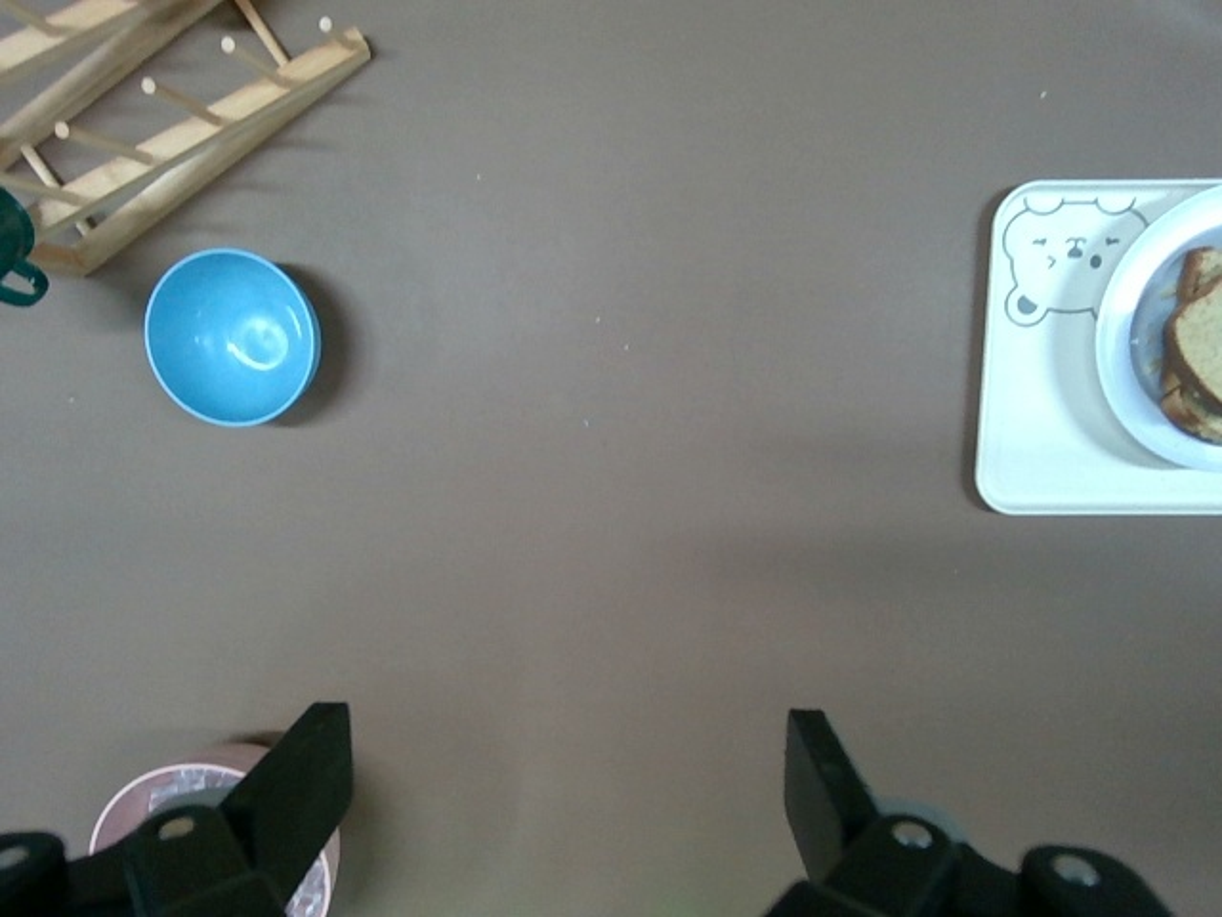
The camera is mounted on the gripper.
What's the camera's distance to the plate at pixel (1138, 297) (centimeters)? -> ~59.8 cm.
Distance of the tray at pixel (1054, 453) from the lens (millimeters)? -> ~618 mm.
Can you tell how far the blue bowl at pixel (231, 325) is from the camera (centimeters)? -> ~60.0 cm.
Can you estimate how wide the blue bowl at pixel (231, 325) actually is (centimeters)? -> ~13.1 cm.
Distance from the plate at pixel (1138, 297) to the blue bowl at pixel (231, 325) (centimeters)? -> ~74.0 cm.
